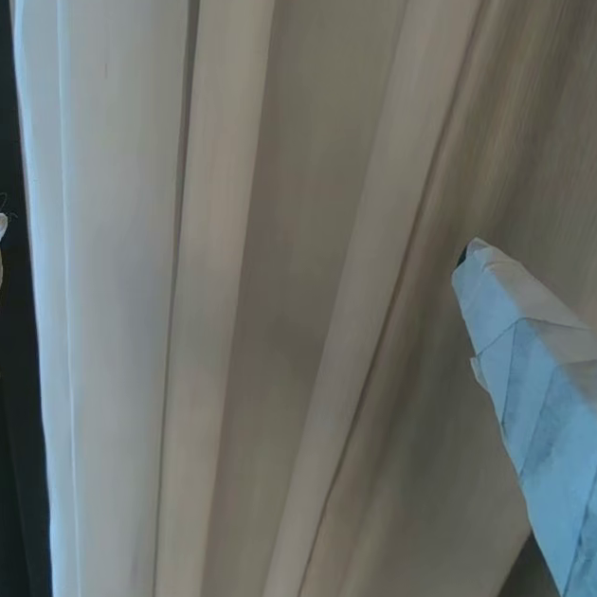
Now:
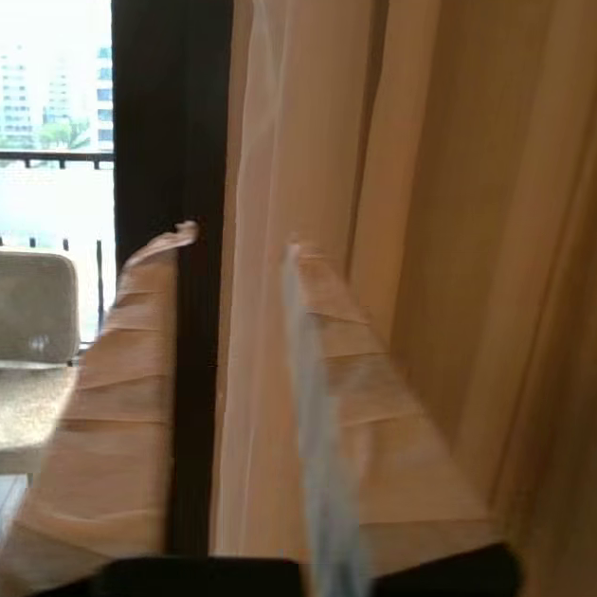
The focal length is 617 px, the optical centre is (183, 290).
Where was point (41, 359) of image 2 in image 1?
out of view
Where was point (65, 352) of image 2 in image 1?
out of view
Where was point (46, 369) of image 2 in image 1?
out of view
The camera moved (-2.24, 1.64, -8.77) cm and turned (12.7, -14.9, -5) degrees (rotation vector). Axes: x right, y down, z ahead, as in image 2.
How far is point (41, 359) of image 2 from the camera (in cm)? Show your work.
In image 1: out of view, so can't triangulate
Depth ≈ 184.7 cm
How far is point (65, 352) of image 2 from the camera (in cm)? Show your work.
In image 1: out of view, so can't triangulate
Depth ≈ 182.9 cm
